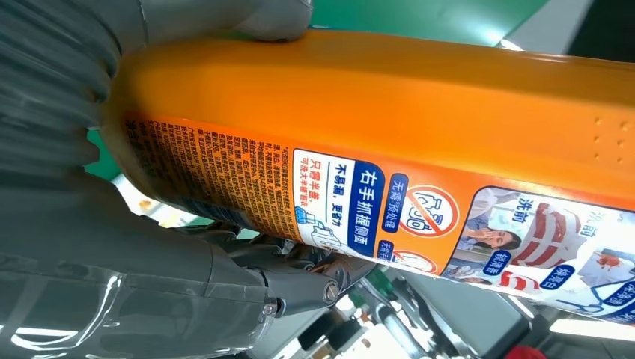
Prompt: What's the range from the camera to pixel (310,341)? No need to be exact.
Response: about 2.1 metres

